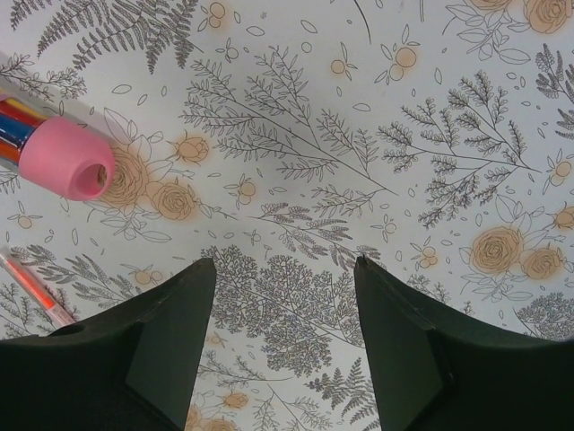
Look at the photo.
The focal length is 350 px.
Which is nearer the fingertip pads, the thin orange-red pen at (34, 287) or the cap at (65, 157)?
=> the cap
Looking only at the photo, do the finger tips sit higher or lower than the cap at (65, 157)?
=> lower
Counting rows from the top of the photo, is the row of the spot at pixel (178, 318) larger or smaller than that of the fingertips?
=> larger
